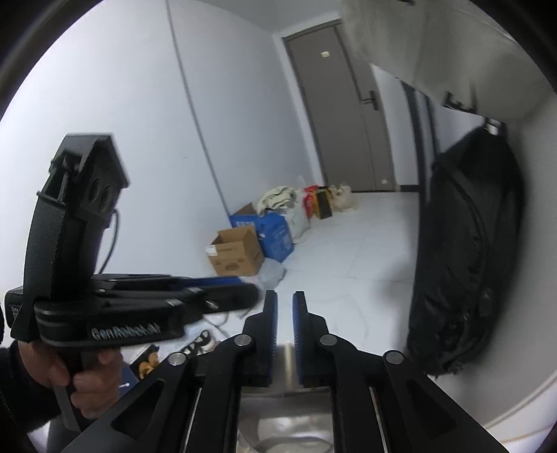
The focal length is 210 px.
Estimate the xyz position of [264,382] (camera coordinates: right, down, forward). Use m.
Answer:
(-0.008, 0.055, 0.071)

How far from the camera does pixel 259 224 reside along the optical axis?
4.234 feet

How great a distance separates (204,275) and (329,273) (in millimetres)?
743

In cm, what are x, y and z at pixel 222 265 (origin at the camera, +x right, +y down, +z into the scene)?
(-35.5, 13.2, 118.5)

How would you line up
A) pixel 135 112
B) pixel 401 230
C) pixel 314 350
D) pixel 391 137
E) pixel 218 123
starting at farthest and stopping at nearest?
1. pixel 391 137
2. pixel 401 230
3. pixel 218 123
4. pixel 135 112
5. pixel 314 350

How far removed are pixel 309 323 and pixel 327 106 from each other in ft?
8.029

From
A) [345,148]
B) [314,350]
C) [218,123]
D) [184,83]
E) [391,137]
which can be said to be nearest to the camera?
[314,350]

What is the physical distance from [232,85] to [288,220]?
115.7 centimetres

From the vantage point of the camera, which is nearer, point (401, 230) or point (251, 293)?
point (251, 293)

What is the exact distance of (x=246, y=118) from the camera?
147.6 centimetres

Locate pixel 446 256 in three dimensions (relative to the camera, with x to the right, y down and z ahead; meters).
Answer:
(0.206, 0.019, 0.215)

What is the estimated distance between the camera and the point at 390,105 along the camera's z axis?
160.8 centimetres

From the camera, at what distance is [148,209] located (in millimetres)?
918

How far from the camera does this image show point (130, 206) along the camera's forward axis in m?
0.832

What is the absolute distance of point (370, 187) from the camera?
2.244 m

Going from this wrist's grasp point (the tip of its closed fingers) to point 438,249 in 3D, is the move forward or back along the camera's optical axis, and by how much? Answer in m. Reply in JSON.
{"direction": "forward", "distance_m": 0.118}

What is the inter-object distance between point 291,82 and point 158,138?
176.2 cm

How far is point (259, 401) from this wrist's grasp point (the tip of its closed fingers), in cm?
14.0

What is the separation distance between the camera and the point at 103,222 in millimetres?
112

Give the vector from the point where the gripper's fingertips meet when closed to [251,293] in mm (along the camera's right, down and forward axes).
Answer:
(-24, 0, 15)

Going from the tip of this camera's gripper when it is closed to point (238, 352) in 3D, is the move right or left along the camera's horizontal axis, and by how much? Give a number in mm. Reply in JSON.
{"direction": "left", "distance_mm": 19}

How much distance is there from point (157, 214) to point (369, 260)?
4.003 feet

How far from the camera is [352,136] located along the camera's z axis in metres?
2.028

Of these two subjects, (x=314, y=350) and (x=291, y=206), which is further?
(x=291, y=206)

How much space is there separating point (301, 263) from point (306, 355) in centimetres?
132.0

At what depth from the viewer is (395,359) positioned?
65 millimetres

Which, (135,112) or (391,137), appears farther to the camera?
(391,137)
